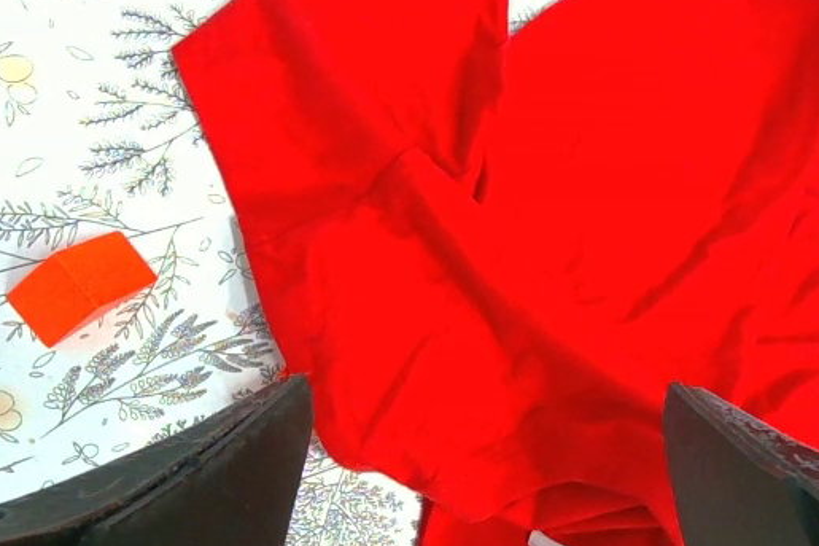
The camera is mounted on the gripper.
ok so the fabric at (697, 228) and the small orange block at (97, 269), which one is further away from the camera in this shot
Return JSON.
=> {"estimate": "fabric"}
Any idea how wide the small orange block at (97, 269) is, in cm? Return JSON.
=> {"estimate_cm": 2.6}
